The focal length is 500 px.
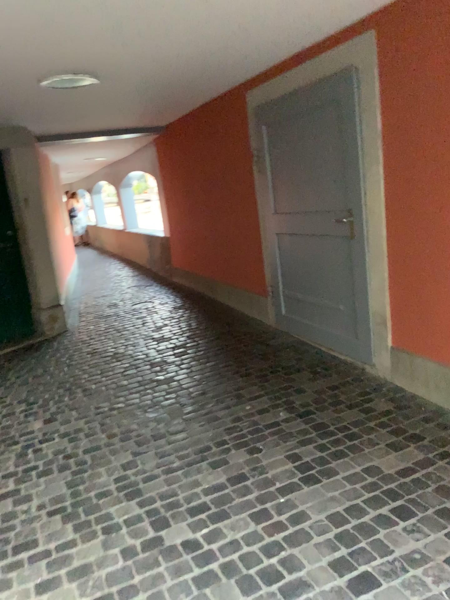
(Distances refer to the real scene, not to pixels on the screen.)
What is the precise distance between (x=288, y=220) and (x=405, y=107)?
1.46 m

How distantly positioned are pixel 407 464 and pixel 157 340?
8.87 feet

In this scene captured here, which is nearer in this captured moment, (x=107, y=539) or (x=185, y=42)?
(x=107, y=539)

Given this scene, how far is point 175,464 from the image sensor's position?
99.1 inches

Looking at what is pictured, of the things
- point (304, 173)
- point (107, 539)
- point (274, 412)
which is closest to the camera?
point (107, 539)

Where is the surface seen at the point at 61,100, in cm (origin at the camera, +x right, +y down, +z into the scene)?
(-123, -146, 377)

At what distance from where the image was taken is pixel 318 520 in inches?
79.0

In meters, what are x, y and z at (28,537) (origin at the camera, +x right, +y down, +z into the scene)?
(-0.83, 1.03, 2.10)

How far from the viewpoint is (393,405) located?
9.43 ft

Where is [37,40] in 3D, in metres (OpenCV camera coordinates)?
(-0.91, -1.23, 2.42)

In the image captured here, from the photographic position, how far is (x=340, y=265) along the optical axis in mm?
3445

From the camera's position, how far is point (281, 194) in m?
3.99

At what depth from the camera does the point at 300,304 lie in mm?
4090

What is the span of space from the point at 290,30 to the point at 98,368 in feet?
9.13

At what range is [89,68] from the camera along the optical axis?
2.99 metres

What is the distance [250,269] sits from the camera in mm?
4824

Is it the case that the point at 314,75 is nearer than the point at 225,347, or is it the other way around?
the point at 314,75

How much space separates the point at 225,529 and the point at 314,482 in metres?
0.48

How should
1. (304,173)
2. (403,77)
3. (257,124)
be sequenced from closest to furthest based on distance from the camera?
1. (403,77)
2. (304,173)
3. (257,124)

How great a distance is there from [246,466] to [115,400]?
126cm

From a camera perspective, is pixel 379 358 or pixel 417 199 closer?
pixel 417 199

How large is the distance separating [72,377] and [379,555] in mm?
2733

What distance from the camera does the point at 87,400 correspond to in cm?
341
